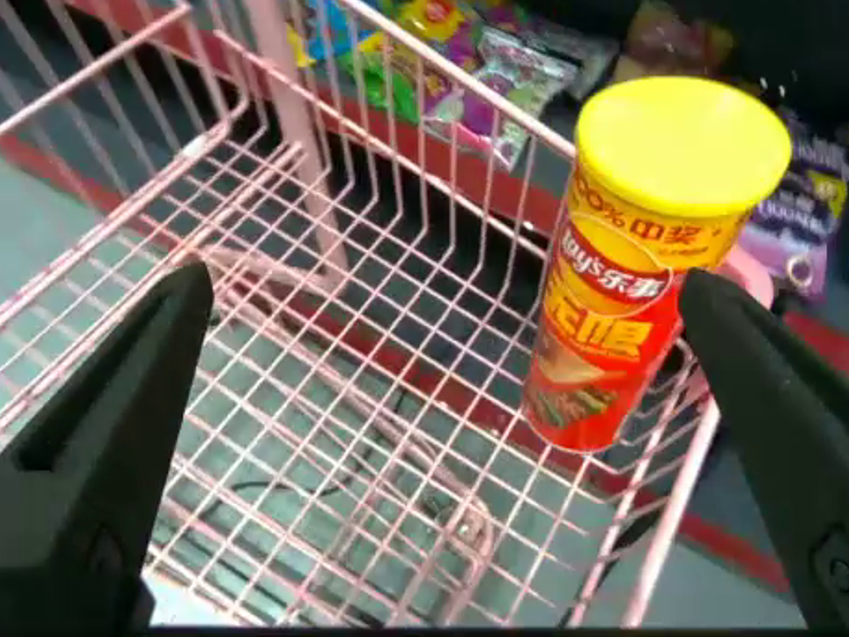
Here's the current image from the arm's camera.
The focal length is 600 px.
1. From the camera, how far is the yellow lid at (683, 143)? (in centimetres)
roughly 20.5 centimetres
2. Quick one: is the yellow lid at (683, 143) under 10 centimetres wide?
yes
